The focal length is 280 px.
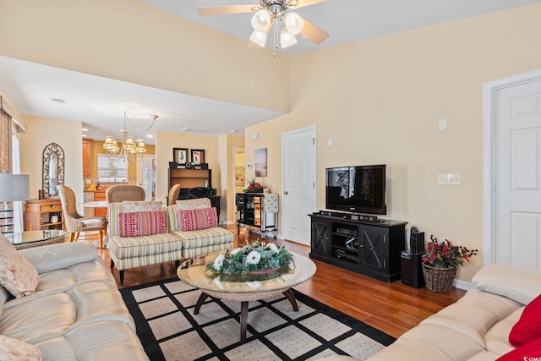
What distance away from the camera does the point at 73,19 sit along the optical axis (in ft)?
10.3

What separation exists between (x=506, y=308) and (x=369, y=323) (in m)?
0.97

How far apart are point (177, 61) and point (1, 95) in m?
2.35

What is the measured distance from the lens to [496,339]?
1.28m

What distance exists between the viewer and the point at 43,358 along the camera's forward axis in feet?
3.67

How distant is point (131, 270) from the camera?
12.2 feet

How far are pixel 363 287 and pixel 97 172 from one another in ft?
28.7

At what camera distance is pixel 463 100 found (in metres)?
2.99

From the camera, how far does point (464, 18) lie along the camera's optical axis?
9.71ft

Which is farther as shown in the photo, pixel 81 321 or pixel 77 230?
pixel 77 230

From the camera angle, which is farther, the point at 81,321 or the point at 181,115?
the point at 181,115

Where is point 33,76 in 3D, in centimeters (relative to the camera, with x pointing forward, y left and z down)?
(332, 284, -125)

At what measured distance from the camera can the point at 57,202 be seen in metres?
5.26

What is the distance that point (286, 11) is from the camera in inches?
92.3

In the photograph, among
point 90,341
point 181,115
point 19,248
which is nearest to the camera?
point 90,341

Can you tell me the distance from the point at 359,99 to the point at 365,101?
117 mm

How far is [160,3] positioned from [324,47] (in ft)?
8.16

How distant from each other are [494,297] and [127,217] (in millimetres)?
3705

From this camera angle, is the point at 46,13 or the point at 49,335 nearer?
the point at 49,335

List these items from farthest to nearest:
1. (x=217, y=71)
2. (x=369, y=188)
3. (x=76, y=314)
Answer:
(x=217, y=71) > (x=369, y=188) > (x=76, y=314)

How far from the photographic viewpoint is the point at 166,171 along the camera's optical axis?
7172 millimetres

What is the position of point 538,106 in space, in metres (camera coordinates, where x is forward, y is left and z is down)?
(2.57, -2.49, -0.68)

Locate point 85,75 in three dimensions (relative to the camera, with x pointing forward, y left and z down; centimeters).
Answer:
(326, 218, -124)
